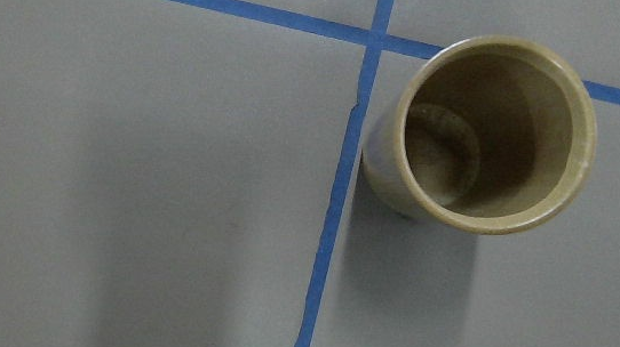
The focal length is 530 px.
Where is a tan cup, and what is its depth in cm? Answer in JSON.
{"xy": [485, 145], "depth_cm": 32.5}
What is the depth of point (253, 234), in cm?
34.8
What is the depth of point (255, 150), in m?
0.35
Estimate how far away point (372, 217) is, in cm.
34.7
